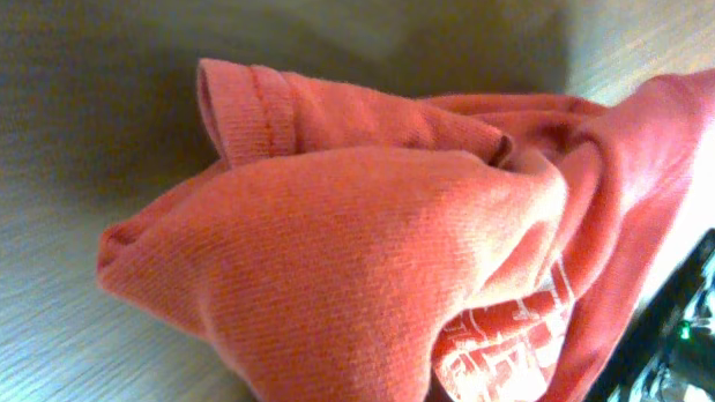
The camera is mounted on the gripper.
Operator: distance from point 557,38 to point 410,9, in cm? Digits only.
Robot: 8.2
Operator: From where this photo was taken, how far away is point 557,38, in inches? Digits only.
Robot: 6.0
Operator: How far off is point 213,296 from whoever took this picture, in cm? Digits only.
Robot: 5.5
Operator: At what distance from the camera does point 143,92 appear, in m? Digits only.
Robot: 0.076
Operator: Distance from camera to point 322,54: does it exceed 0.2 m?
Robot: no
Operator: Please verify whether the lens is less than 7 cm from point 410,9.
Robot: no
